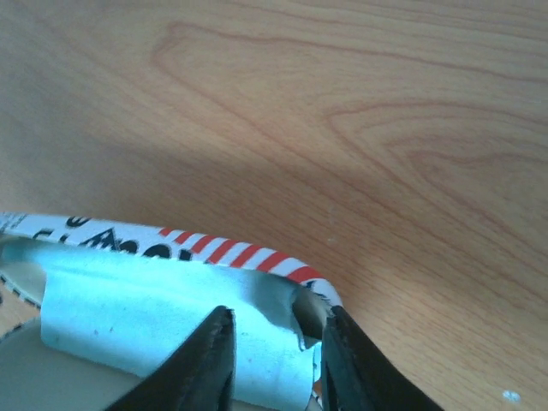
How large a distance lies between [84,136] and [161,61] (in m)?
0.058

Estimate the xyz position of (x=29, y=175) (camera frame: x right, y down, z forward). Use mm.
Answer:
(-136, -16, 185)

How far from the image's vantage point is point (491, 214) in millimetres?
115

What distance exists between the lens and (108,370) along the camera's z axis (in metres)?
0.146

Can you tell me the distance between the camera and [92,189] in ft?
0.560

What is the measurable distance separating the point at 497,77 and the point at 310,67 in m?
0.067

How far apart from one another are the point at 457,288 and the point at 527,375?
34mm

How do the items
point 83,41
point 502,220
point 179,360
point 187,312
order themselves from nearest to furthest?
point 179,360 → point 502,220 → point 187,312 → point 83,41

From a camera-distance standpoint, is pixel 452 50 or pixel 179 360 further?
pixel 452 50

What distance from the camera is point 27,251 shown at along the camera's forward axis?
0.150 m

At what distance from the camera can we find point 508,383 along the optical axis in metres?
0.112

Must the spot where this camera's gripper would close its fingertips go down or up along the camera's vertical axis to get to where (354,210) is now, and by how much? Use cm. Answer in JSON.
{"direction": "up", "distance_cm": 3.0}

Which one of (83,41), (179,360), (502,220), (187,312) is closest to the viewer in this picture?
(179,360)

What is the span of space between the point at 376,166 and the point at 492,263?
0.052m

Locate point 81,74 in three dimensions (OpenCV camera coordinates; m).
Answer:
(-0.101, -0.068, 0.174)

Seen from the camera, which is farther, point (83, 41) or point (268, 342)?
point (83, 41)

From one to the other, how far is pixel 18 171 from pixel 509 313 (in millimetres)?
244

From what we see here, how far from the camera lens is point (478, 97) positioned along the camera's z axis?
4.59 inches

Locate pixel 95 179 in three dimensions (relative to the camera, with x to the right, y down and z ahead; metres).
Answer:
(-0.091, -0.013, 0.170)

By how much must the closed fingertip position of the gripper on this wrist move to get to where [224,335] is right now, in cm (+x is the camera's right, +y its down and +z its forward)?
(-1.2, -0.3, -2.1)

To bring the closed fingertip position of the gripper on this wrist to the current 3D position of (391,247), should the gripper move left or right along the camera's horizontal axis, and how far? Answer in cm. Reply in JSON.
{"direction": "right", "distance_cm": 4.3}

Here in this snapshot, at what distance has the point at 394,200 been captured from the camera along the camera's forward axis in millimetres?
125

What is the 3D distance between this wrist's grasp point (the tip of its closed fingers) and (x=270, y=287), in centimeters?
2.3

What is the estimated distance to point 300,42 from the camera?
13.7cm

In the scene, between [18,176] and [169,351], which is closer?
[169,351]

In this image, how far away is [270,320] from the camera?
122mm

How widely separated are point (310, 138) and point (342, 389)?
93mm
